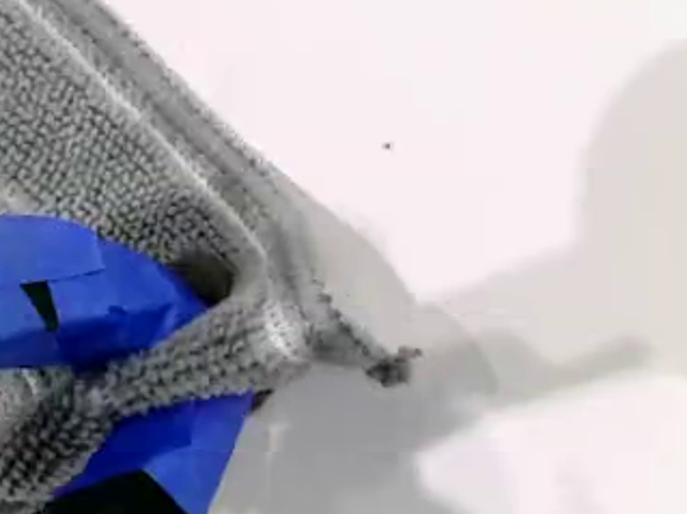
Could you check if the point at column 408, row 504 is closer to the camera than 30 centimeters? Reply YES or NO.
YES.
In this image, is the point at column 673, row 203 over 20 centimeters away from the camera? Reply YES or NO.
NO.
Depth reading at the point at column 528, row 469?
~15.9 centimeters.
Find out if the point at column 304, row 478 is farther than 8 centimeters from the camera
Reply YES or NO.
YES.
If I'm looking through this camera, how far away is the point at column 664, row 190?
~13.7 centimeters.
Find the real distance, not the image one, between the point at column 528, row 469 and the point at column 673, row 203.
~5.0 centimeters.
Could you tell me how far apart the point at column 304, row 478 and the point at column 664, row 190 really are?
~7.7 centimeters.
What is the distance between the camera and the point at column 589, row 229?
~14.1 centimeters.
